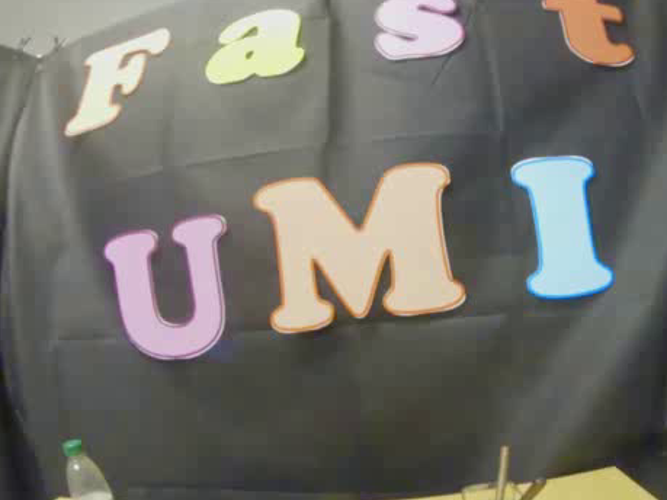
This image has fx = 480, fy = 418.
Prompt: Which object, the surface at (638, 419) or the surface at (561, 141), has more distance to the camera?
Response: The surface at (561, 141), it's more distant.

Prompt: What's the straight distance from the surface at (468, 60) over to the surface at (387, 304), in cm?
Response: Roughly 61.6 centimeters.

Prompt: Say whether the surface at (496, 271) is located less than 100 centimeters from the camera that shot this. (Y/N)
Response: Y

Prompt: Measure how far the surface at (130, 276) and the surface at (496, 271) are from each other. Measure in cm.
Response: Roughly 76.9 centimeters in a straight line.

